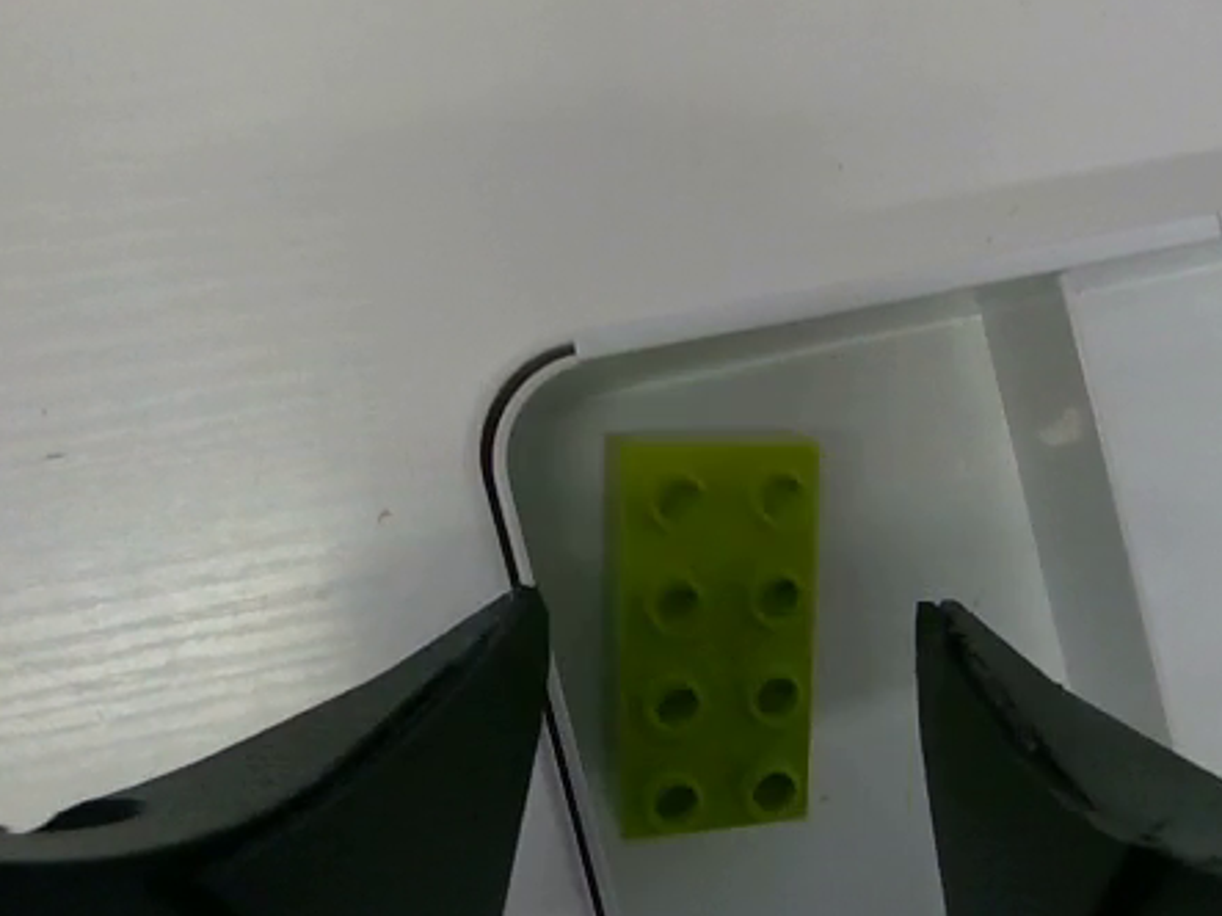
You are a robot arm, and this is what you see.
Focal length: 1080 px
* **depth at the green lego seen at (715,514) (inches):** 7
